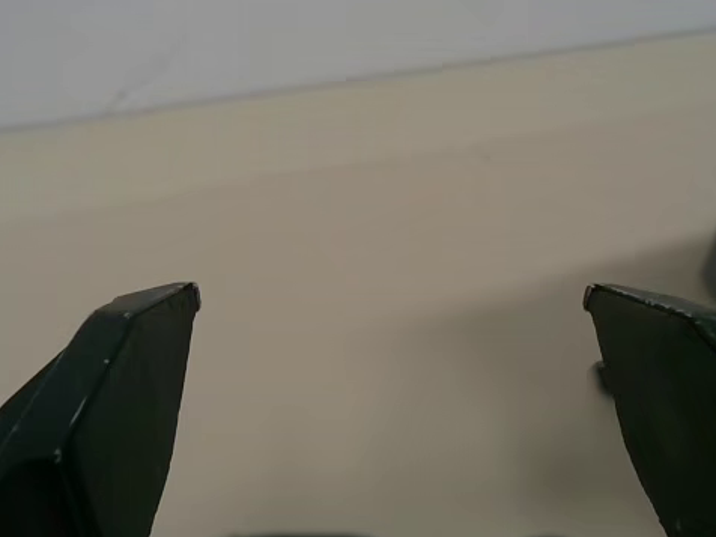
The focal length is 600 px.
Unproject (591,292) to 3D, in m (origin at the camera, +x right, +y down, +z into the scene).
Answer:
(0.041, 0.004, 0.104)

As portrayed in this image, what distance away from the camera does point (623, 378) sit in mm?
92

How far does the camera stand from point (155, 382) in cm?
7.9

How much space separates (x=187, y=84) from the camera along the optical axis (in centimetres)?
41.3

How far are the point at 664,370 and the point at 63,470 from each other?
74 mm

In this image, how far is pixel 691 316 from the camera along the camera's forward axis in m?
0.076

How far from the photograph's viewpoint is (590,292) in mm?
105

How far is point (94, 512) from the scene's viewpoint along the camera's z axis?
6.3 cm

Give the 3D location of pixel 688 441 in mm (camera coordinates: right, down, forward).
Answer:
(41, 22, 75)

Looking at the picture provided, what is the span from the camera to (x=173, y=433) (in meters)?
0.087

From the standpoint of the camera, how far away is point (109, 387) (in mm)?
65

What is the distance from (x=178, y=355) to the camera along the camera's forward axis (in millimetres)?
90

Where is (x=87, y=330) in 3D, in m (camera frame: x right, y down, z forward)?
(-0.033, 0.008, 0.072)
